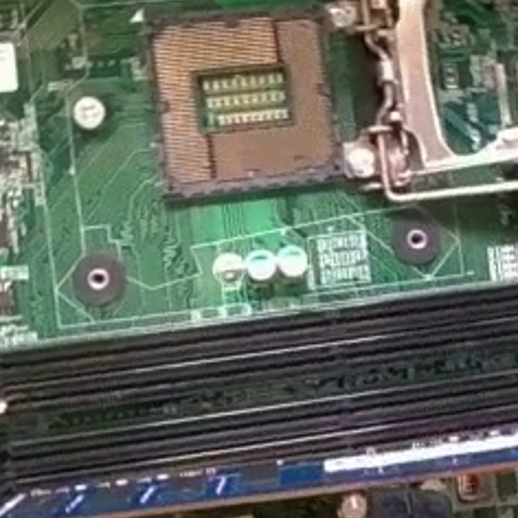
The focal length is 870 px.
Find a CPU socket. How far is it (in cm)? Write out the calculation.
Pixel: (240, 106)
Edge pixels: (234, 19), (251, 190)
Size in pixels = √((251 − 234)² + (190 − 19)²) = 172 px
Physical size ≈ 4.0 cm
Distance = focal length × physical size ÷ size in pixels = 870 × 4.0 ÷ 172 = 20.2 cm
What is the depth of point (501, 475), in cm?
20.9
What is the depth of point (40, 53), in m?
0.200
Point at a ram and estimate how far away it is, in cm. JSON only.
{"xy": [196, 486], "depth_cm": 18.4}
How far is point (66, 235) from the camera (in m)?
0.199
